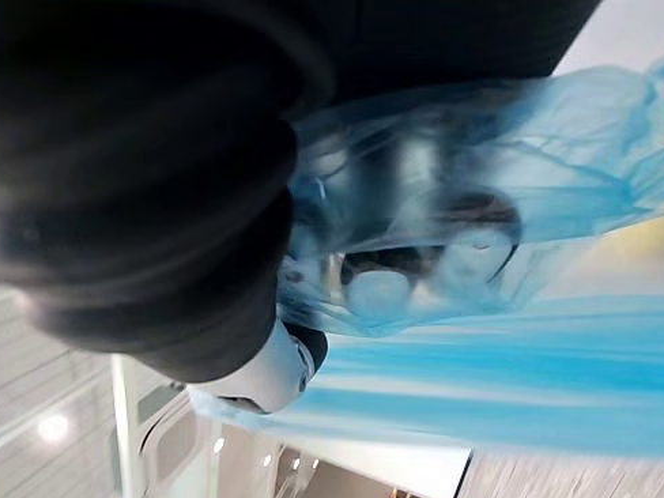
What's the distance from my viewpoint to the surface at column 289, row 342? Roughly is fine. -> 12 centimeters
How far is the surface at column 534, row 184 from me, looking through this camera? Roughly is fine. -> 9 centimeters
Check which of the surface at column 480, row 192 and the surface at column 278, row 245 is farther from the camera. -> The surface at column 480, row 192
Which one is closer to the lens, the surface at column 178, row 328 or the surface at column 404, row 225, in this image? -> The surface at column 178, row 328
